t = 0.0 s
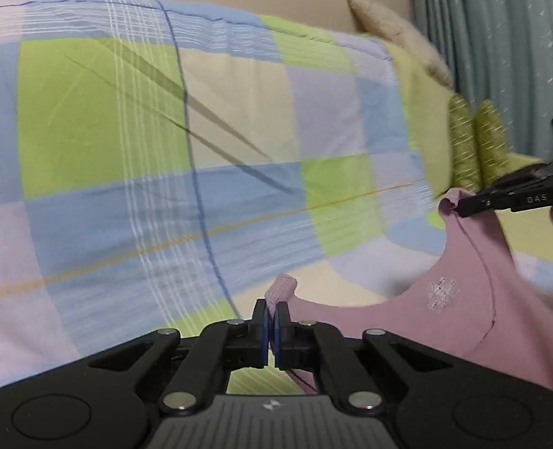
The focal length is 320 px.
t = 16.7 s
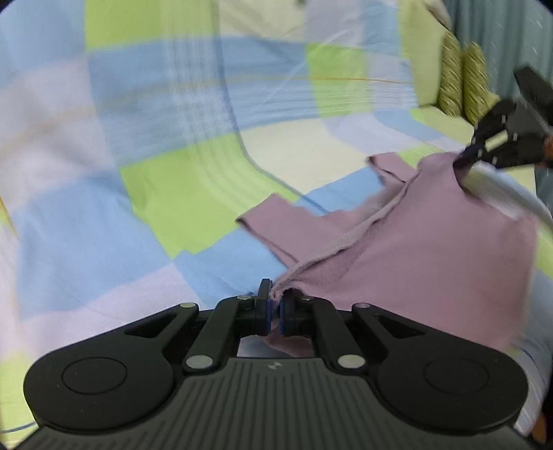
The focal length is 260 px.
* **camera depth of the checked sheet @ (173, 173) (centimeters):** 28.8
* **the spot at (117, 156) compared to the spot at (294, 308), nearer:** spot at (294, 308)
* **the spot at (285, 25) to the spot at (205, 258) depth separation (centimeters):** 10.4
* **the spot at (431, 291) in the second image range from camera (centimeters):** 18.2
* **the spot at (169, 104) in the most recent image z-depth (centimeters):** 27.0
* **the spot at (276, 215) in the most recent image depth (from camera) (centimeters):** 26.0
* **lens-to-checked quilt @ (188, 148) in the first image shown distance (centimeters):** 31.3
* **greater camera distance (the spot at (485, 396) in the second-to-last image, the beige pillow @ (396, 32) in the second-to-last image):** beige pillow @ (396, 32) in the second-to-last image
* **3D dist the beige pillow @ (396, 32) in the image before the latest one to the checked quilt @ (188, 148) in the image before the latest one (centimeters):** 100.2
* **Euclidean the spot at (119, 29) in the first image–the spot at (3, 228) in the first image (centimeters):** 22.6
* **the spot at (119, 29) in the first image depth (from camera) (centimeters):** 25.5
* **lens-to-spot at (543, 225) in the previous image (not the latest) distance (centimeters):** 70.8
